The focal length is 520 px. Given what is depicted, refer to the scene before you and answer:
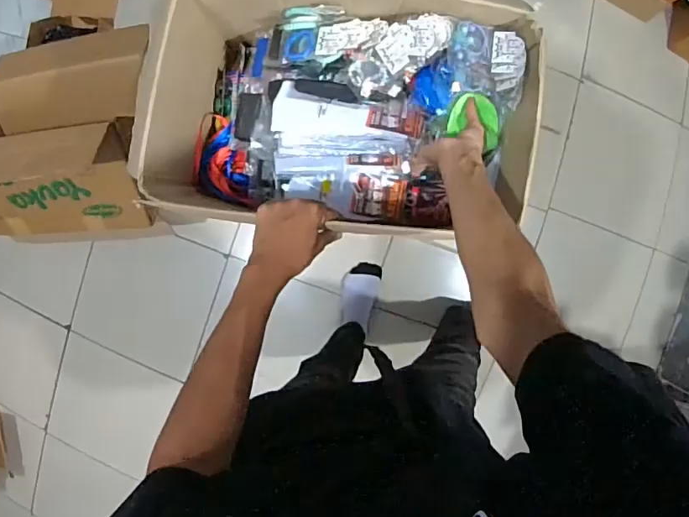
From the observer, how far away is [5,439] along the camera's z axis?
137.1 centimetres

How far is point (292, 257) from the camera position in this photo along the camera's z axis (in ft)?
1.78

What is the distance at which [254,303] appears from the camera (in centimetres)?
50.2

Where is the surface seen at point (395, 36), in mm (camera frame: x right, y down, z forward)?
(75, -298, 654)

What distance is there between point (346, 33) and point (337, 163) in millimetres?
189

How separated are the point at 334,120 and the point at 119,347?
41.76 inches

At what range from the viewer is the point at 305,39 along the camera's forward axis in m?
0.69

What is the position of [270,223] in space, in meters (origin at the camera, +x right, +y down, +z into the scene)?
(-0.082, -0.038, 0.568)

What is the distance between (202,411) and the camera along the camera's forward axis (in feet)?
1.35

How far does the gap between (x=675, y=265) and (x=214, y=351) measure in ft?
4.94

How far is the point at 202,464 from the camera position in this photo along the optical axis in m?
0.38

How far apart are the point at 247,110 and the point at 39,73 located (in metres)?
0.61

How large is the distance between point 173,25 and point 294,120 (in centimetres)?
22.2

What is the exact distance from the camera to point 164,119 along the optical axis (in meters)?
0.61

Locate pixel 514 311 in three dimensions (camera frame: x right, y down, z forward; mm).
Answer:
(137, 45, 401)

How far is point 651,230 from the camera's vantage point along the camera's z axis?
137.8cm

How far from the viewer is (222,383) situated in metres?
0.43
